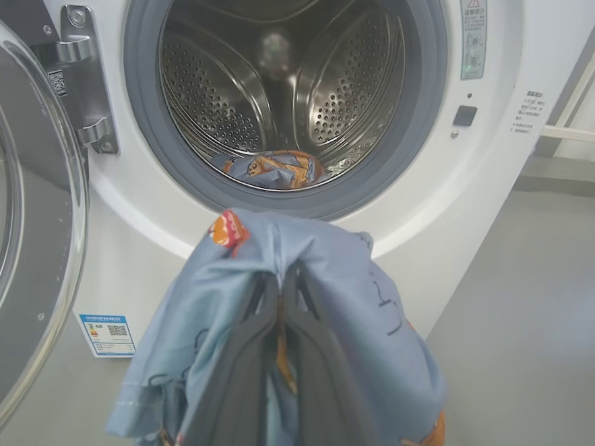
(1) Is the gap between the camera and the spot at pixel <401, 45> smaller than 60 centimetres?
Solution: Yes.
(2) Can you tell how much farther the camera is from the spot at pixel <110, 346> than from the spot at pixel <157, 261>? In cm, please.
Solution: 9.1
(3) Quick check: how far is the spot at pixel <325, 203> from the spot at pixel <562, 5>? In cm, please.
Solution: 31.3
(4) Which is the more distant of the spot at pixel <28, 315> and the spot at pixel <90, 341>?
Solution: spot at pixel <90, 341>
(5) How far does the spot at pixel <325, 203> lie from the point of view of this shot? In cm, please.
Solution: 43.1
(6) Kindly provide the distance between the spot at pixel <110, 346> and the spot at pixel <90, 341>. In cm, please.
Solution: 3.0
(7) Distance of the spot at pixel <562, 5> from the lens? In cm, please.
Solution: 29.6
